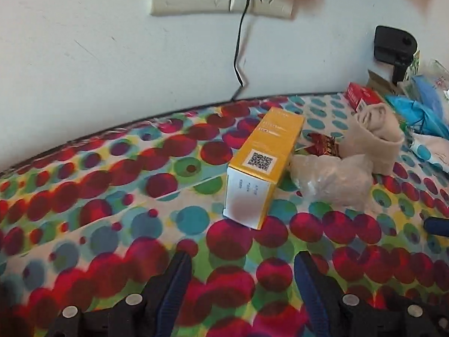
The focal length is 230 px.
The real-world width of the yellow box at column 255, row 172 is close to 3 cm.
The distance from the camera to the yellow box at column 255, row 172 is 13 cm.
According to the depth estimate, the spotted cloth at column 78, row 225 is 14 cm from the camera.
